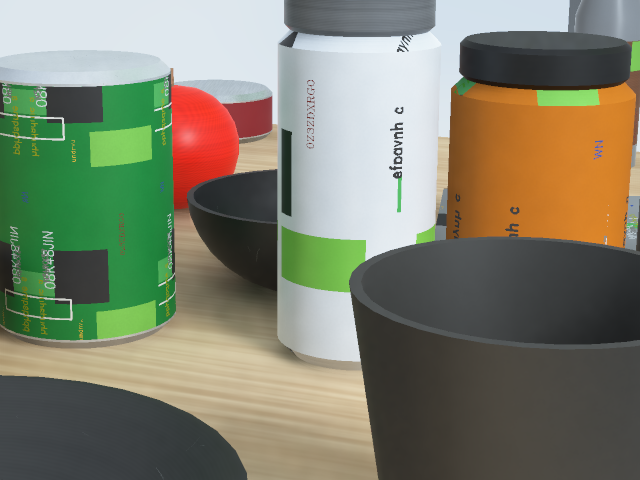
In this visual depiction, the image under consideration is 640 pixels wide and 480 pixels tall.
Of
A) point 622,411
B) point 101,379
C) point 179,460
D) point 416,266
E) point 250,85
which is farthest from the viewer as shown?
point 250,85

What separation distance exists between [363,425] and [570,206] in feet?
0.381

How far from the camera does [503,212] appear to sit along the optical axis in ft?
1.621

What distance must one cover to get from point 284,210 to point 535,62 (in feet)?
0.354

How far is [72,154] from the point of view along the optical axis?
49.6 centimetres

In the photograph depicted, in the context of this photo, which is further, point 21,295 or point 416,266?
point 21,295

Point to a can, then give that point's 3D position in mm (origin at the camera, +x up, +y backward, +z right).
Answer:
(86,197), at (16, -501, -89)

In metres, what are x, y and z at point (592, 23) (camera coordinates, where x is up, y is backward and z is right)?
(0.138, -0.836, 0.174)

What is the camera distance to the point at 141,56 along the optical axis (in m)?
0.537

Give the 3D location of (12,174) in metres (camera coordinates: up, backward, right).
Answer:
(0.025, -0.505, -0.118)

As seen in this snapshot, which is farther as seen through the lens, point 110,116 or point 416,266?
point 110,116

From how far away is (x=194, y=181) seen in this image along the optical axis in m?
0.714

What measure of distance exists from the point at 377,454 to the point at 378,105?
0.178 m

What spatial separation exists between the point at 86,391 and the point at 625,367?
20.0cm

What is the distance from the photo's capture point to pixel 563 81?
479mm

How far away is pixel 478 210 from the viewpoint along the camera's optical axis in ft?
1.643

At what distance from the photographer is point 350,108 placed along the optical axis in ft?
1.535

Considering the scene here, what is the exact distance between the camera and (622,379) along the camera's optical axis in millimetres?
280
